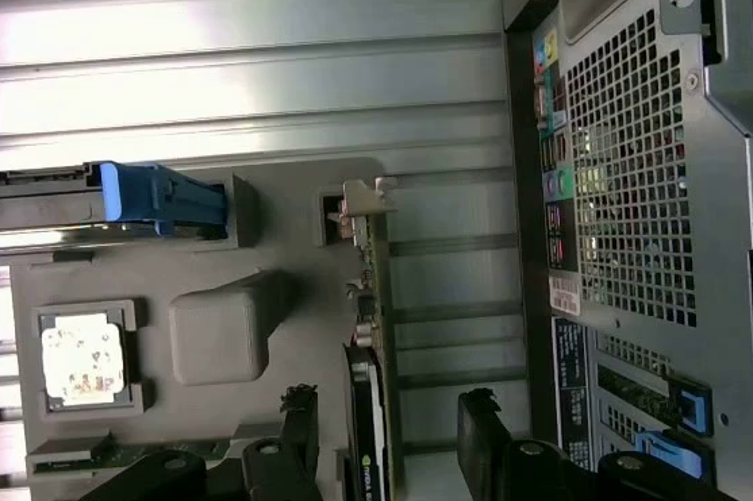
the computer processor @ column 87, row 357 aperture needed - 4.7 centimeters.
